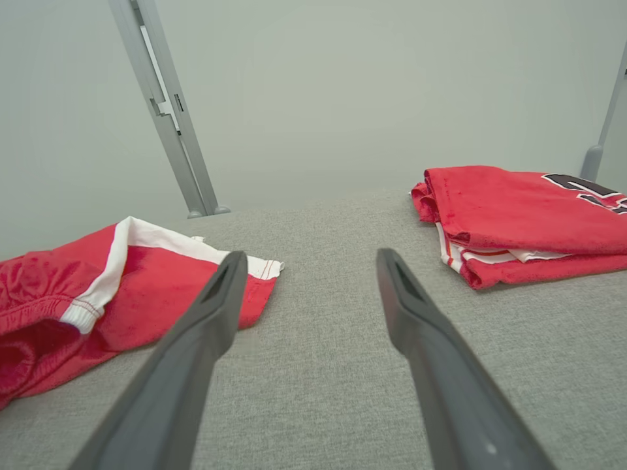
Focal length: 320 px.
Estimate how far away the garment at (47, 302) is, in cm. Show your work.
Actual size ≈ 9.3 cm
Endpoints: (25, 254), (80, 373)
Apparent size = √((80 - 25)² + (373 - 254)²) = 131 px
Distance from the camera = focal length × actual size / apparent size = 320 × 9.3 / 131 = 22.7 cm
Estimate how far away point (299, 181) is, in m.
0.767
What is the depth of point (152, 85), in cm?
64.8
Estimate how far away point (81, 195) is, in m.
0.750
